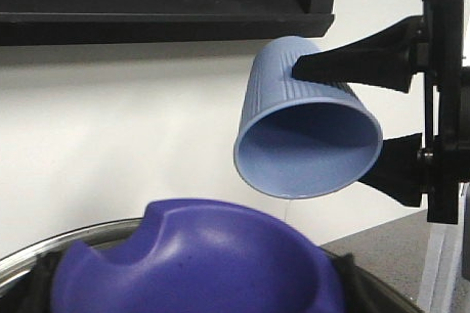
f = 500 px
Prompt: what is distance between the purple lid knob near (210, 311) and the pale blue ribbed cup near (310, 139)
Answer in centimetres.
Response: 25.3 cm.

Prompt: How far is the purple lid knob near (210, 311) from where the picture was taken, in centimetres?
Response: 9.9 cm.

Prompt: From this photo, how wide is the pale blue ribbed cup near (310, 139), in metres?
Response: 0.083 m.

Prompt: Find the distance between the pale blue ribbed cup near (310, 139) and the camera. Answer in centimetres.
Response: 33.9 cm.

